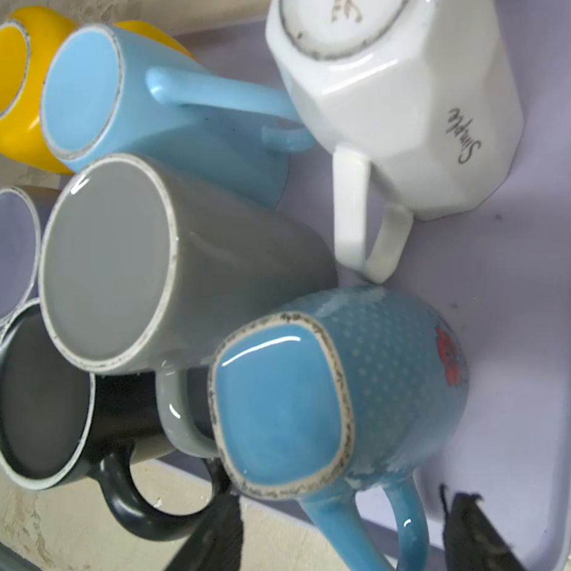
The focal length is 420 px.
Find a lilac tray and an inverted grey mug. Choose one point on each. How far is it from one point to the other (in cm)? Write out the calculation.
Lilac tray: at (528, 241), depth ≈ 19.6 cm
Inverted grey mug: at (116, 260), depth ≈ 15.2 cm
Offset across the image ≈ 16.9 cm
Depth offset = 19.6 − 15.2 = 4.4 cm
Straight-line distance = √(offset across the image² + depth offset²) = √(16.9² + 4.4²) = 17.5 cm
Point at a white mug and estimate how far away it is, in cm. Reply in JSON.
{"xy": [399, 47], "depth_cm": 11.6}
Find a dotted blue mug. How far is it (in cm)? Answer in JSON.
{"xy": [336, 382], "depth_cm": 11.8}
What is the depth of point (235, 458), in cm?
12.9
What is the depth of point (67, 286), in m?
0.161
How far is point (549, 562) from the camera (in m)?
0.177
